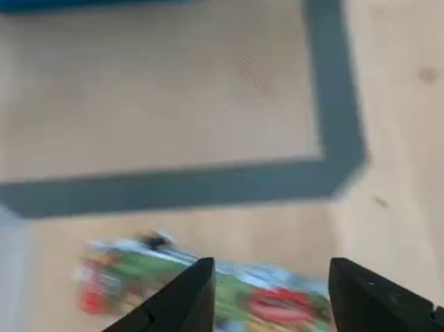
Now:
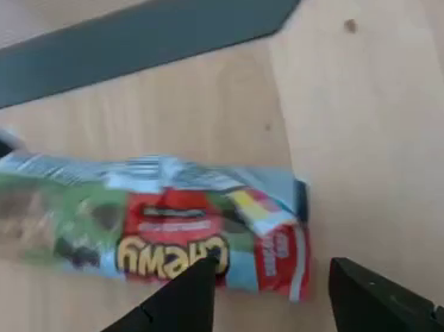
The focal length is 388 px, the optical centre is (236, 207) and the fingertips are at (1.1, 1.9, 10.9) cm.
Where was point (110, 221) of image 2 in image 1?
[240, 303]
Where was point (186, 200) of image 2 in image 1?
[290, 296]
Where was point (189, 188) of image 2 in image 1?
[292, 289]
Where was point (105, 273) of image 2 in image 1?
out of view
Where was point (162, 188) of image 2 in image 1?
[273, 286]
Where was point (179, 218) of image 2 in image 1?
[283, 306]
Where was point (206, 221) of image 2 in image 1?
[301, 311]
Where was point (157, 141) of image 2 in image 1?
[260, 254]
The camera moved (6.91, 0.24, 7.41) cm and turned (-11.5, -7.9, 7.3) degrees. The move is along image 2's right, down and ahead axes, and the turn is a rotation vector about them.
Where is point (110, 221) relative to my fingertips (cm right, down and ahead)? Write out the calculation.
In image 1: (240, 303)
Lens distortion: small
Without the rotation = (240, 303) rotated by (11.5, 7.9, -7.3) degrees = (300, 219)
Parallax in x = 300 - 110 = 190 px
Pixels from centre = 300 - 236 = 64 px
Depth = (focal length · move right - pixels from centre · move ahead) / parallax = (388 · 6.91 - 64 · 7.41) / 190 = (2681.08 - 474.24) / 190 = 2206.84 / 190 = 11.6 cm
Right of the camera = (x - centre x) · depth / focal length = (110 - 236) · 11.6 / 388 = -3.8 cm
Down from the camera = (y - centre y) · depth / focal length = (221 - 207) · 11.6 / 388 = 0.4 cm
From the fingertips = (right, down, depth) - fingertips = (-3.8, 0.4, 11.6) - (1.1, 1.9, 10.9) = (-4.9, -1.5, 0.7) cm
Between the fingers? maybe
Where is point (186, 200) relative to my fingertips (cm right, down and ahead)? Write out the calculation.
In image 1: (290, 296)
Lens distortion: small
Without the rotation = (290, 296) rotated by (11.5, 7.9, -7.3) degrees = (350, 207)
Parallax in x = 350 - 186 = 164 px
Pixels from centre = 350 - 236 = 114 px
Depth = (focal length · move right - pixels from centre · move ahead) / parallax = (388 · 6.91 - 114 · 7.41) / 164 = (2681.08 - 844.74) / 164 = 1836.34 / 164 = 11.2 cm
Right of the camera = (x - centre x) · depth / focal length = (186 - 236) · 11.2 / 388 = -1.4 cm
Down from the camera = (y - centre y) · depth / focal length = (200 - 207) · 11.2 / 388 = -0.2 cm
From the fingertips = (right, down, depth) - fingertips = (-1.4, -0.2, 11.2) - (1.1, 1.9, 10.9) = (-2.5, -2.1, 0.3) cm
Between the fingers? no
